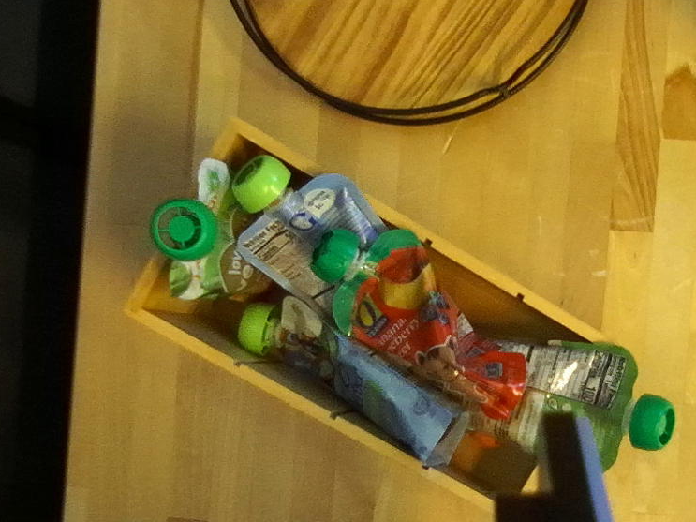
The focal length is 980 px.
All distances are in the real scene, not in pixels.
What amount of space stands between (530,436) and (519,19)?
10.40 inches

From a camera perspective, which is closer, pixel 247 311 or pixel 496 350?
pixel 496 350

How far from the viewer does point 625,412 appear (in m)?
0.561

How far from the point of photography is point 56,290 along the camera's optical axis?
96.5 centimetres

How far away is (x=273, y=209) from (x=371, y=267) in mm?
63

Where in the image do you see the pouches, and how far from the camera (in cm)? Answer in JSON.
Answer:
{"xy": [444, 332], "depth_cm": 54.5}

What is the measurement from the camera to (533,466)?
0.609m

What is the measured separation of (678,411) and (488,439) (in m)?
0.128

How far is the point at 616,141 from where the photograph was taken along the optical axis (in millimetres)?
637

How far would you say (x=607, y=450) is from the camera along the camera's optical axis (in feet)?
1.820

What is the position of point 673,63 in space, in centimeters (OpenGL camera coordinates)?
(21.2, 12.8, -63.4)

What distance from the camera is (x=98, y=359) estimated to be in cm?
69.9

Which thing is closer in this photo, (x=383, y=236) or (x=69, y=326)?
(x=383, y=236)

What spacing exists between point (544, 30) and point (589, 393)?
0.233m

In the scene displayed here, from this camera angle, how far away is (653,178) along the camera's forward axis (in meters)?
0.630

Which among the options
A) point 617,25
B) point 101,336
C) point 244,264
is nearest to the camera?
point 244,264

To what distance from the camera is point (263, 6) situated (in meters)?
0.669

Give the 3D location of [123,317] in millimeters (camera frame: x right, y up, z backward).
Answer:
(-152, -40, -698)
